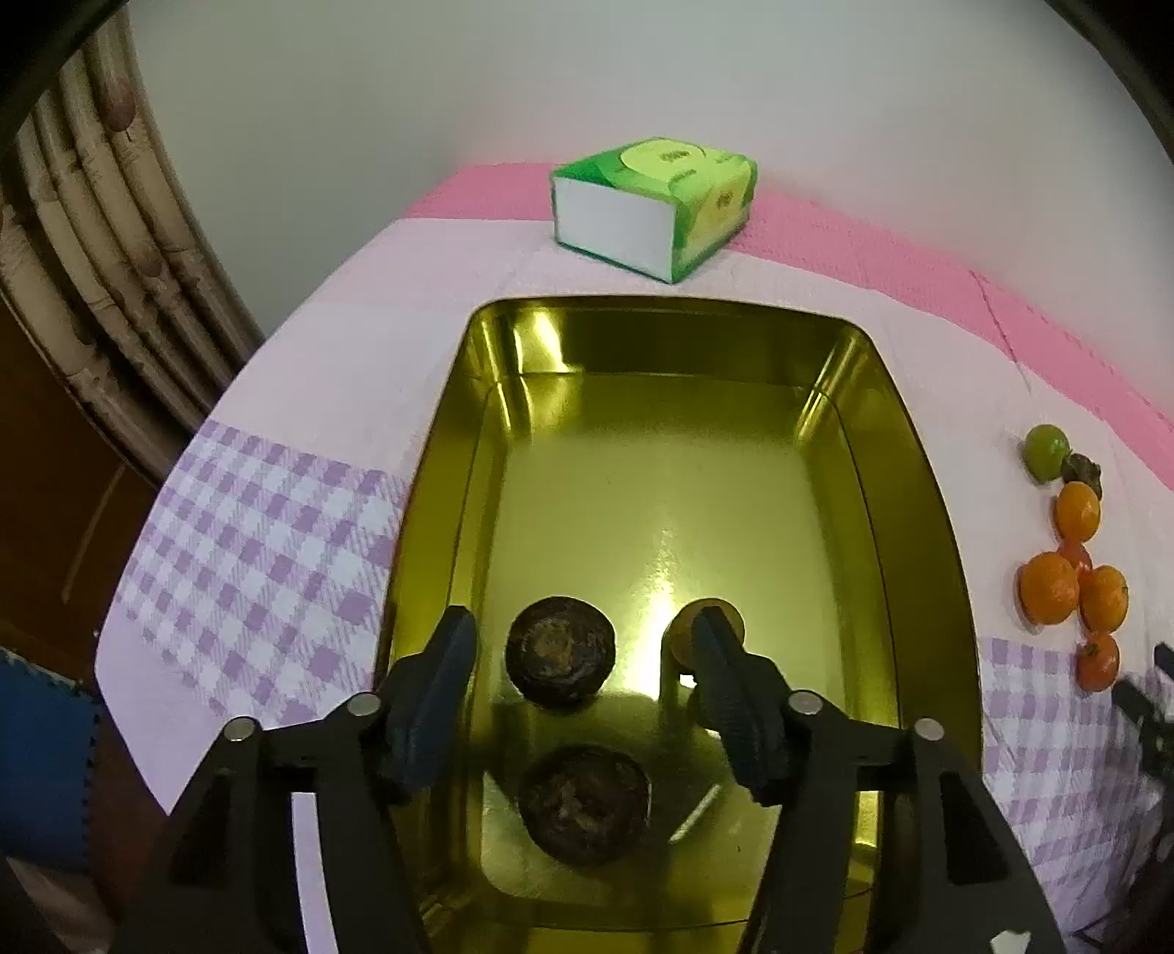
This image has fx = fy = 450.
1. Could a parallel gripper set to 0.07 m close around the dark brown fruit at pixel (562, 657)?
yes
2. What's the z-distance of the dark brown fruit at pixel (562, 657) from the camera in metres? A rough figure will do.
0.13 m
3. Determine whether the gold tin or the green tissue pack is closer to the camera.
the gold tin
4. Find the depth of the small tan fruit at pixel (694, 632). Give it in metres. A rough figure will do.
0.11 m
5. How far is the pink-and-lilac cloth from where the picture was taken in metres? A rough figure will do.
0.18 m
